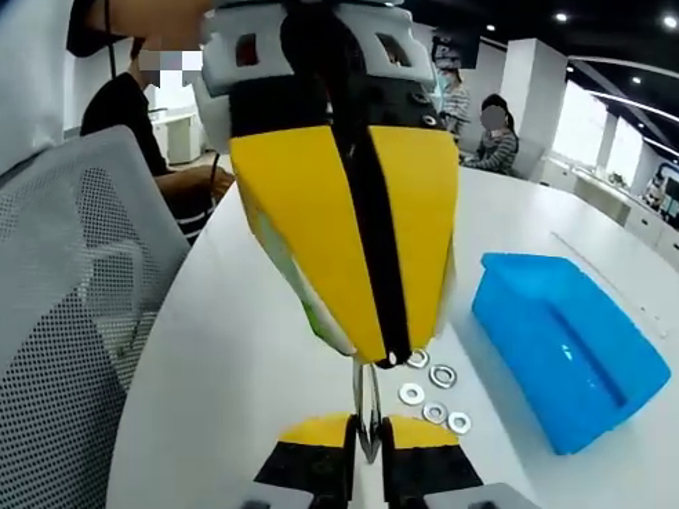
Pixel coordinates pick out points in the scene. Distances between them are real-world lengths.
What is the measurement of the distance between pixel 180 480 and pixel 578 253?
577 mm

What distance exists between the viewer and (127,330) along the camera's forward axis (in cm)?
20.1

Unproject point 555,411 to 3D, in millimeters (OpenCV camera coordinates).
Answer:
(129, 93, 121)

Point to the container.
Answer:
(565,346)

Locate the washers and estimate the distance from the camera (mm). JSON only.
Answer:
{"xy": [434, 410], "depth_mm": 149}

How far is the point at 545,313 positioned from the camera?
8.99 inches

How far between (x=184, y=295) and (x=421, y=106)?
0.752 ft

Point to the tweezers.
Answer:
(369, 408)

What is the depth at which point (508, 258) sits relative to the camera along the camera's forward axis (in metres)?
0.216

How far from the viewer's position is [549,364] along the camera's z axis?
134 millimetres

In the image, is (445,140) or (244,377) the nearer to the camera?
(445,140)

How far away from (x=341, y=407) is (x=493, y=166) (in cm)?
219.7

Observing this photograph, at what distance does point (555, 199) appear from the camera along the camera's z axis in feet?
2.321

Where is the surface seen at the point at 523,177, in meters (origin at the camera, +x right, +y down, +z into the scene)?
(1.442, -0.661, 1.938)

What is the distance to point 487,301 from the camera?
20.8cm

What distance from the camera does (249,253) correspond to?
287 millimetres

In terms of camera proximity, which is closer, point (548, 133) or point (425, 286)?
point (425, 286)

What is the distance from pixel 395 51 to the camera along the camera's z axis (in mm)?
80

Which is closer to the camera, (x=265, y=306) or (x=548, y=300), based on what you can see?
(x=265, y=306)

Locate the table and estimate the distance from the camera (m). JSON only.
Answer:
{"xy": [232, 363], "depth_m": 0.170}

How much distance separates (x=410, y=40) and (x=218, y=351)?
0.200 metres
